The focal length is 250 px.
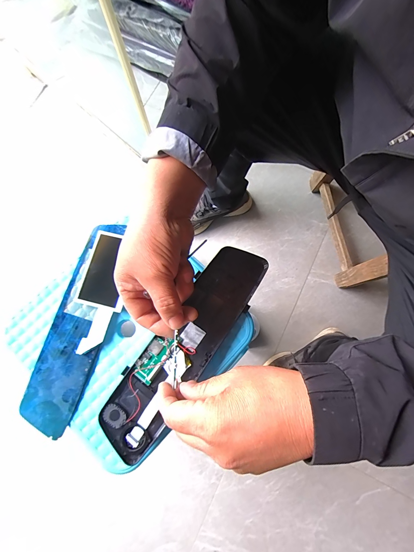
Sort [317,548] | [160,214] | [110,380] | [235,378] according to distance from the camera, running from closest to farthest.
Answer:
[235,378] → [160,214] → [110,380] → [317,548]

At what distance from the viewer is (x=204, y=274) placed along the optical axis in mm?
345

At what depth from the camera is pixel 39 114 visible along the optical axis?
99.2cm

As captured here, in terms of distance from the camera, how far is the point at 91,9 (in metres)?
0.92

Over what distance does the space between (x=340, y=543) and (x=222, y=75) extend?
41.68 inches

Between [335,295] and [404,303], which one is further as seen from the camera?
[335,295]

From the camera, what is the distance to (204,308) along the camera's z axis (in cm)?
33.5

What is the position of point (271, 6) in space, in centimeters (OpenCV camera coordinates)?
(5.8, -24.3, 22.6)

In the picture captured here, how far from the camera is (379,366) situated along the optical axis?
187 millimetres

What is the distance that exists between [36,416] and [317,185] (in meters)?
0.91

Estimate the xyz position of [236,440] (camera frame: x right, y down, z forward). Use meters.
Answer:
(0.021, 0.119, 0.182)

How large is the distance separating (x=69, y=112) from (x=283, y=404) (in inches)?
51.46

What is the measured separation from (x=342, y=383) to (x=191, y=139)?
0.25 m

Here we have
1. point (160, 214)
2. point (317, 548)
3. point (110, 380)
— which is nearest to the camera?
point (160, 214)

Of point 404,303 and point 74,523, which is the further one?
point 74,523

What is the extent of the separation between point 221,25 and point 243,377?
0.32 metres

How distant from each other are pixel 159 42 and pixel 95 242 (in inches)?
35.98

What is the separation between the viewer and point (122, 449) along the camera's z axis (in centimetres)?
28.2

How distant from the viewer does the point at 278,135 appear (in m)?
0.38

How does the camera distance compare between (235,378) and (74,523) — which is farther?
(74,523)

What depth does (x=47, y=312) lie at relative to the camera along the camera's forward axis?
0.35m

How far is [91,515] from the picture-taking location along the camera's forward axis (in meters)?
0.68

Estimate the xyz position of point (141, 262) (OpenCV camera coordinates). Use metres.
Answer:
(-0.062, -0.013, 0.239)
